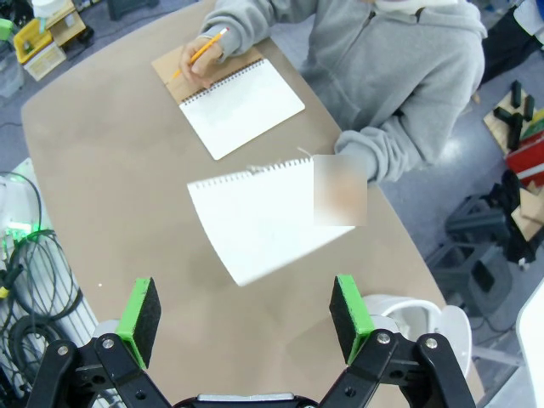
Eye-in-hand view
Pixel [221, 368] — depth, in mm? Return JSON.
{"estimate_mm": 496}
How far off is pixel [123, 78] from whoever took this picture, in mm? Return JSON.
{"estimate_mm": 572}
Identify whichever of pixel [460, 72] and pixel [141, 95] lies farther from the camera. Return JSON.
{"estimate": "pixel [141, 95]"}
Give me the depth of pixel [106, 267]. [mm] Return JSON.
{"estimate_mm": 507}
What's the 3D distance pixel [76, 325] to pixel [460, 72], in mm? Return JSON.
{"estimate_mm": 954}
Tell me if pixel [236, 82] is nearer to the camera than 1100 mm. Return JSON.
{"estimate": true}
